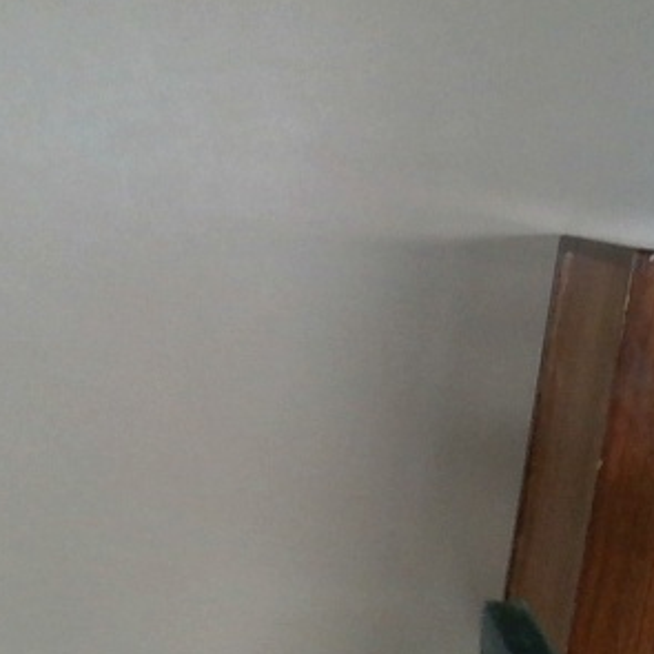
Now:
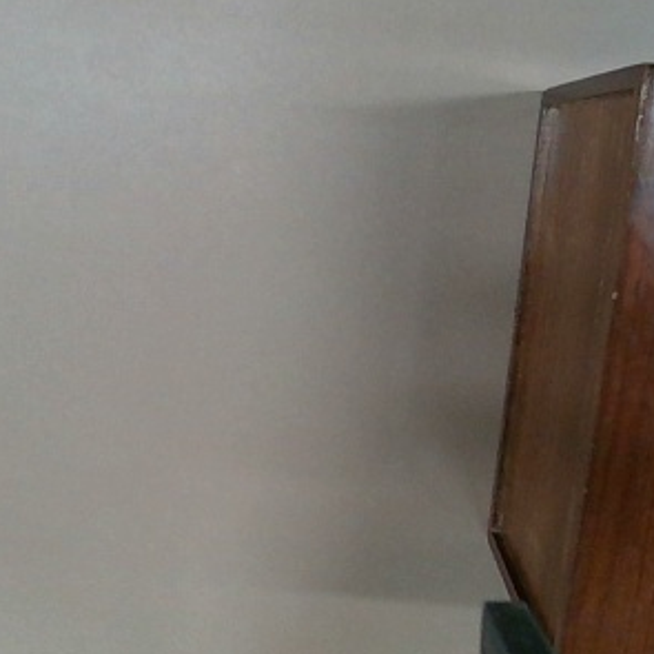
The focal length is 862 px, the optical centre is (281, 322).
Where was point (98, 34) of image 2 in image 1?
[143, 160]
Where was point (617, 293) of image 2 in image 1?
[602, 462]
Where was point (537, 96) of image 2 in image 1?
[555, 239]
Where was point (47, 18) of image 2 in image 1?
[98, 144]
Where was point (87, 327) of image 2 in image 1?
[116, 429]
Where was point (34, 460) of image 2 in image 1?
[59, 550]
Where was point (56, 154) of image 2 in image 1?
[98, 267]
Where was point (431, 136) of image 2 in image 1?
[451, 270]
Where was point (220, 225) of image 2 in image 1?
[246, 342]
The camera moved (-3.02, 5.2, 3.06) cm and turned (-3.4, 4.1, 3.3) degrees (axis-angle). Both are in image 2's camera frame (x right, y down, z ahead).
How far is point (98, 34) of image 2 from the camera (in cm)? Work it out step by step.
In image 1: (143, 160)
Lens distortion: small
Corrected for the turn = (143, 160) rotated by (3.4, -4.1, -3.3) degrees = (66, 114)
Parallax in y = 114 - 34 = 80 px
Pixels from centre = 114 - 322 = -208 px
Depth = (focal length * move down - pixels from centre * move ahead) / parallax = (862 * 5.2 - (-208) * 3.06) / 80 = (4482.4 - (-636.48)) / 80 = 5118.88 / 80 = 64.0 cm
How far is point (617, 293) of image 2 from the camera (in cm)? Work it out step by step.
In image 1: (602, 462)
Lens distortion: small
Corrected for the turn = (602, 462) rotated by (3.4, -4.1, -3.3) degrees = (537, 391)
Parallax in y = 391 - 293 = 98 px
Pixels from centre = 391 - 322 = 69 px
Depth = (focal length * move down - pixels from centre * move ahead) / parallax = (862 * 5.2 - 69 * 3.06) / 98 = (4482.4 - 211.14) / 98 = 4271.26 / 98 = 43.6 cm
